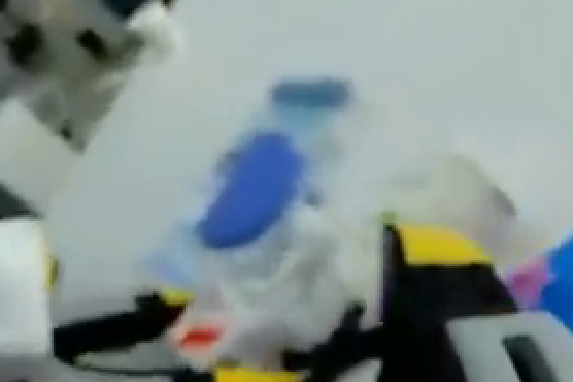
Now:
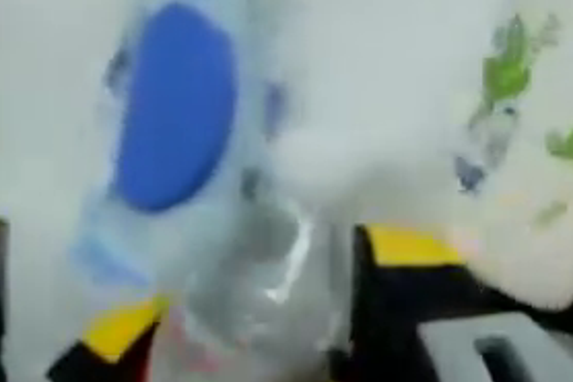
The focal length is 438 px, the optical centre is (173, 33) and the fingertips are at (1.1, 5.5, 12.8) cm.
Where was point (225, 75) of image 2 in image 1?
[292, 181]
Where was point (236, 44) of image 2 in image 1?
[305, 167]
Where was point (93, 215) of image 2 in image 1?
[173, 243]
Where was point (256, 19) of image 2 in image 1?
[322, 156]
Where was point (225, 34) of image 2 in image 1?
[302, 159]
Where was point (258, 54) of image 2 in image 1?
[314, 174]
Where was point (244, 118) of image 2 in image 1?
[294, 208]
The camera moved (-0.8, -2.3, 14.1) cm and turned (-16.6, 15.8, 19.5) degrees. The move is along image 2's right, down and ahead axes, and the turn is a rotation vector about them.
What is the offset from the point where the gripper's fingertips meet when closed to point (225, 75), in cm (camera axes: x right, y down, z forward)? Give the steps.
Match in image 1: (292, 181)
Lens distortion: too large to triangulate
Depth ≈ 19.6 cm
Right of the camera = (x - centre x) × depth / focal length = (225 - 173) × 19.6 / 438 = 2.3 cm
Down from the camera = (y - centre y) × depth / focal length = (75 - 33) × 19.6 / 438 = 1.9 cm
From the fingertips = (right, down, depth) - fingertips = (2.3, 1.9, 19.6) - (1.1, 5.5, 12.8) = (1.2, -3.6, 6.8) cm
Between the fingers? no
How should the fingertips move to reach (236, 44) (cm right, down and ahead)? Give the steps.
Match in image 1: (305, 167)
Lens distortion: too large to triangulate
Depth ≈ 19.9 cm
Right of the camera = (x - centre x) × depth / focal length = (236 - 173) × 19.9 / 438 = 2.9 cm
Down from the camera = (y - centre y) × depth / focal length = (44 - 33) × 19.9 / 438 = 0.5 cm
From the fingertips = (right, down, depth) - fingertips = (2.9, 0.5, 19.9) - (1.1, 5.5, 12.8) = (1.8, -5.0, 7.1) cm
Between the fingers? no
